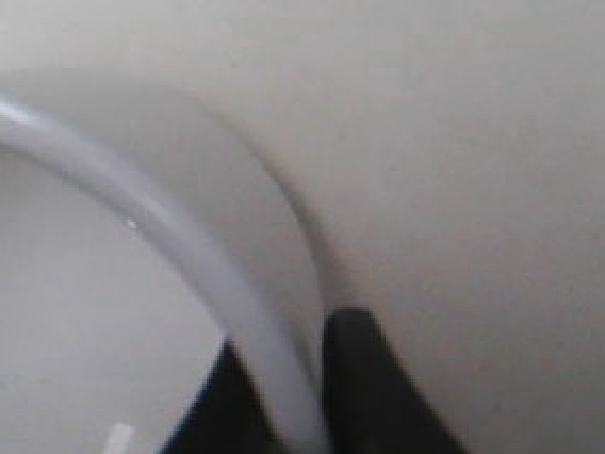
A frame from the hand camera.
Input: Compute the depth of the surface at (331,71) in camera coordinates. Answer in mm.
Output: Roughly 196 mm from the viewpoint.
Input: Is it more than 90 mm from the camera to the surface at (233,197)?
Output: yes
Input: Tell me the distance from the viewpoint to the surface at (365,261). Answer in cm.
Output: The depth is 20.0 cm.
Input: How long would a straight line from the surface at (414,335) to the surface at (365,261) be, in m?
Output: About 0.017 m apart.
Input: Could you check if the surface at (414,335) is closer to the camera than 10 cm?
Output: no
